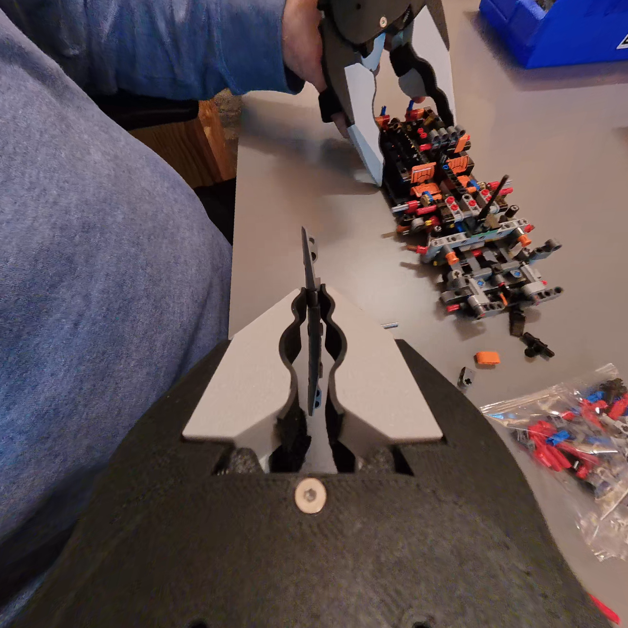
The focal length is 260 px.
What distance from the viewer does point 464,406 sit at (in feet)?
0.234

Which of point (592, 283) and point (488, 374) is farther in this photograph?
point (592, 283)

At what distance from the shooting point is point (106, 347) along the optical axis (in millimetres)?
140

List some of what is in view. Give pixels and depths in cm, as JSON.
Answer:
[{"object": "chassis", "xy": [476, 217], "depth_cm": 21.6}, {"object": "thin dark grey lego panel", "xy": [313, 357], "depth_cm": 15.0}, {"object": "black pin", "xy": [538, 346], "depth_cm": 20.0}, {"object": "blue bin", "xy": [560, 30], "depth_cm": 32.7}]

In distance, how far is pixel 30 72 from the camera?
15.3 cm

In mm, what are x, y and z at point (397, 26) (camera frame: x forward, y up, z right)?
(216, 236, 68)

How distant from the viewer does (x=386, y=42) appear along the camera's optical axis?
248mm

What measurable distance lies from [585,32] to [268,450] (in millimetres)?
589

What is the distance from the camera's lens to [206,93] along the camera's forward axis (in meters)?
0.307

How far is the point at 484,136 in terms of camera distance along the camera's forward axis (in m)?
0.311

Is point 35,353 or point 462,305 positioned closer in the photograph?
point 35,353

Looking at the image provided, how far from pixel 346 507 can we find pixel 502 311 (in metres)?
0.232

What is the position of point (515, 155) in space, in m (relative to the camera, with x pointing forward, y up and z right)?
(0.297, 0.179, 0.228)

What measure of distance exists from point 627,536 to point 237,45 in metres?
0.483

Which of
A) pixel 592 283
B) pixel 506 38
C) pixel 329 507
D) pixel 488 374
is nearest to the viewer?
pixel 329 507

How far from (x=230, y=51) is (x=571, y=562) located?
1.573 ft

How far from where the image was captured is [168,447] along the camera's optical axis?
61 millimetres

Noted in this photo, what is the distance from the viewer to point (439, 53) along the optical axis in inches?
9.13
